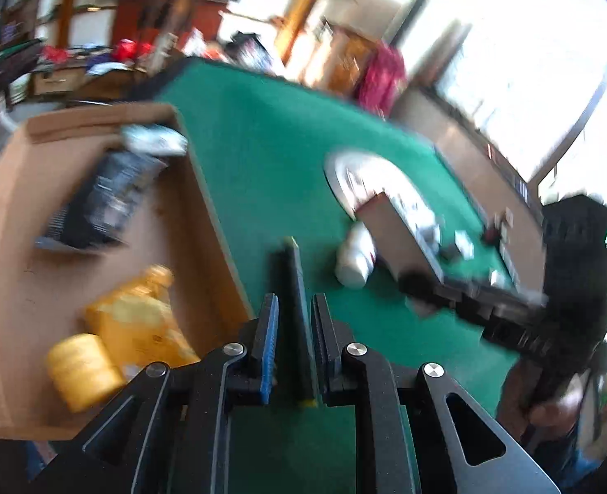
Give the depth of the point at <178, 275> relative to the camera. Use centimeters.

About 17.5cm.

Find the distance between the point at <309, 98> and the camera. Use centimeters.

About 54.5cm.

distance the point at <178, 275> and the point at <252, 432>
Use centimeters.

About 12.7cm.

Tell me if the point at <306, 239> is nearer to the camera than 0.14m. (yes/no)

No.

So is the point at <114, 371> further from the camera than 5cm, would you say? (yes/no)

Yes.

